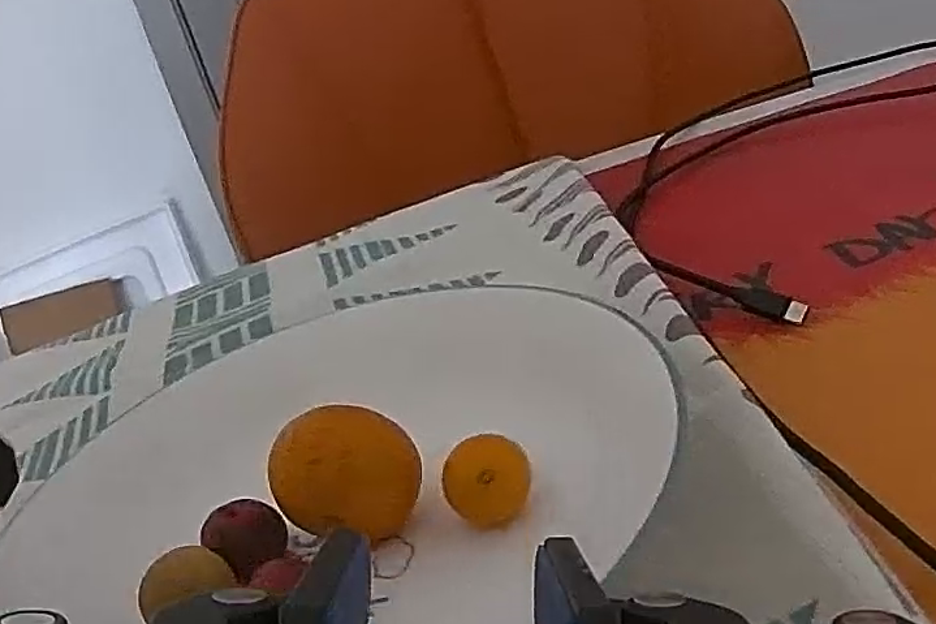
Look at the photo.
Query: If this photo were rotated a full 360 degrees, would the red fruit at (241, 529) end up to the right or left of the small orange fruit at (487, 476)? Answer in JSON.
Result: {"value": "left"}
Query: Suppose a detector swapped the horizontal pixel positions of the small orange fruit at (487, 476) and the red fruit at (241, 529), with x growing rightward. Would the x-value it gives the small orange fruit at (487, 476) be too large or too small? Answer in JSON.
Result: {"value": "too small"}
